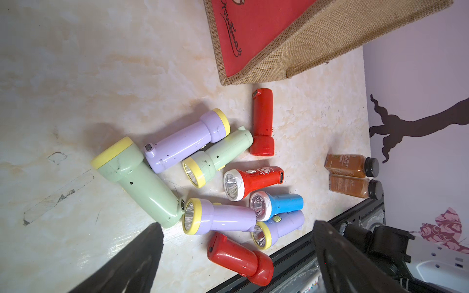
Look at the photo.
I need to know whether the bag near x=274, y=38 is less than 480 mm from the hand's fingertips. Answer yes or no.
yes
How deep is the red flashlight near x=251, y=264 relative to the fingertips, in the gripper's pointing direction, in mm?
About 95 mm, forward only.
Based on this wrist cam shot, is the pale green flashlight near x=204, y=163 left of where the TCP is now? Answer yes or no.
yes
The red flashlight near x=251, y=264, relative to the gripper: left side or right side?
I'd say right.
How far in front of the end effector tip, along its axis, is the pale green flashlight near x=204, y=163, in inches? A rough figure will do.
5 in in the pointing direction.
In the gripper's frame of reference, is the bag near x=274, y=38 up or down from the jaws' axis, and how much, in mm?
The gripper's vertical error to the bag near x=274, y=38, expressed in its own frame, is 102 mm up.
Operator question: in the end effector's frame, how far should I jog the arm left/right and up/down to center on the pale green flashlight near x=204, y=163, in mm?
Shift 45 mm to the left and 41 mm down.
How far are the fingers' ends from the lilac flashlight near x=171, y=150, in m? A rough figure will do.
Around 0.15 m, I'd say.
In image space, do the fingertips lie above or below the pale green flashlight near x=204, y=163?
The fingertips appear below the pale green flashlight near x=204, y=163 in the picture.
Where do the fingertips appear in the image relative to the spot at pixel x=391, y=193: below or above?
The fingertips appear below the spot at pixel x=391, y=193 in the image.
